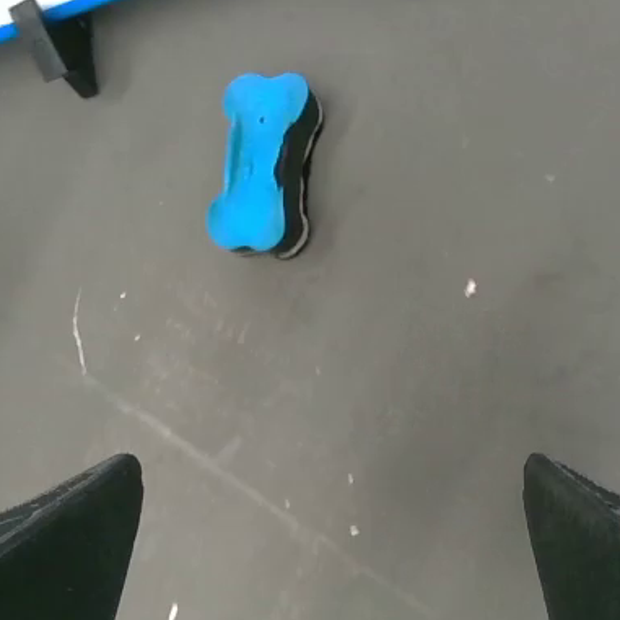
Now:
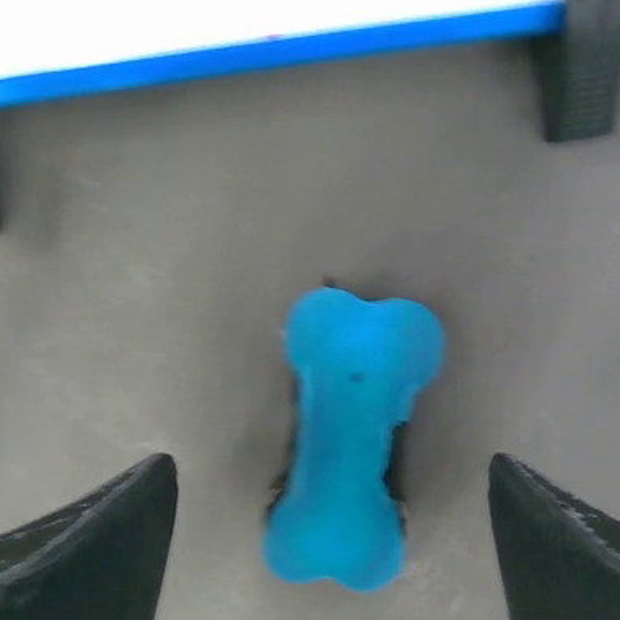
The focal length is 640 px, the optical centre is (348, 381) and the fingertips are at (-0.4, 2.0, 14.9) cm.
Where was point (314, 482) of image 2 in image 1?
[238, 182]
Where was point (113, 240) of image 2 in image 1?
[154, 90]
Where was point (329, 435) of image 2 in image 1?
[247, 154]
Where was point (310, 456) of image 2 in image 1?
[234, 165]
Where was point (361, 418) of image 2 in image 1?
[265, 143]
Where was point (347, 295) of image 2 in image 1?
[257, 77]
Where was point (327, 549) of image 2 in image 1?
[244, 222]
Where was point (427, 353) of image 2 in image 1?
[299, 100]
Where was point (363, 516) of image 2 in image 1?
[264, 200]
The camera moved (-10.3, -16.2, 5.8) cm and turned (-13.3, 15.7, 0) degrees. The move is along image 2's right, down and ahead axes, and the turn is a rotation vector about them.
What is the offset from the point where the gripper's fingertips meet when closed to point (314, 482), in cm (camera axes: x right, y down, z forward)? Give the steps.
In image 1: (238, 182)
Lens distortion: small
With the camera's turn undone = (238, 182) rotated by (13.3, -15.7, 0) degrees = (17, -29)
Disparity in y = -29 - 482 = -511 px
Pixels from centre = -29 - 381 = -410 px
Depth = (focal length × move down - pixels from centre × move ahead) / disparity = (640 × (-16.2) - (-410) × 5.8) / (-511) = (-10368 - (-2378)) / (-511) = -7990 / (-511) = 15.6 cm
Right of the camera = (x - centre x) × depth / focal length = (314 - 348) × 15.6 / 640 = -0.8 cm
Down from the camera = (y - centre y) × depth / focal length = (482 - 381) × 15.6 / 640 = 2.5 cm
Offset = (right, down, depth) - fingertips = (-0.8, 2.5, 15.6) - (-0.4, 2.0, 14.9) = (-0.4, 0.5, 0.7) cm
Would closing now pinch that exact spot? yes
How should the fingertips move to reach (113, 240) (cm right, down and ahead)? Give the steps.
In image 1: (154, 90)
Lens distortion: small
With the camera's turn undone = (154, 90) rotated by (13.3, -15.7, 0) degrees = (-117, -181)
Disparity in y = -181 - 240 = -421 px
Pixels from centre = -181 - 381 = -562 px
Depth = (focal length × move down - pixels from centre × move ahead) / disparity = (640 × (-16.2) - (-562) × 5.8) / (-421) = (-10368 - (-3259.6)) / (-421) = -7108.4 / (-421) = 16.9 cm
Right of the camera = (x - centre x) × depth / focal length = (113 - 348) × 16.9 / 640 = -6.2 cm
Down from the camera = (y - centre y) × depth / focal length = (240 - 381) × 16.9 / 640 = -3.7 cm
Offset = (right, down, depth) - fingertips = (-6.2, -3.7, 16.9) - (-0.4, 2.0, 14.9) = (-5.8, -5.7, 2.0) cm
Would closing now pinch that exact spot? no
